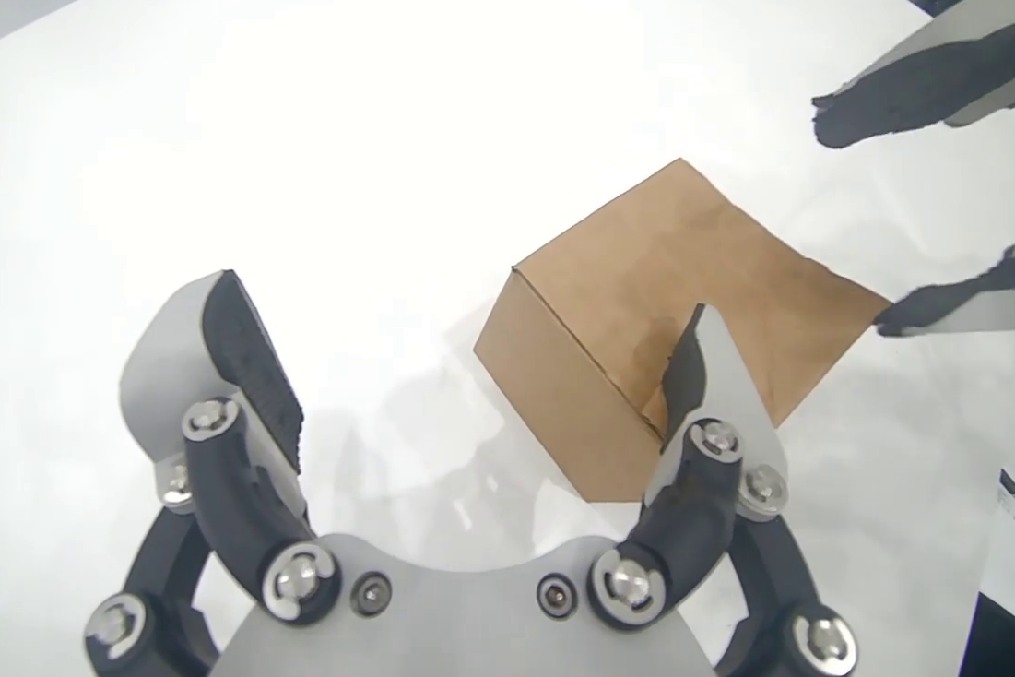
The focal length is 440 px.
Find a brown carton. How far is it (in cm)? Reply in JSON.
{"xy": [584, 326], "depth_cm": 12.2}
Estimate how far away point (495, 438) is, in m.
0.182
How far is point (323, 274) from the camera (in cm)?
20.2
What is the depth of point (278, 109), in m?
0.239
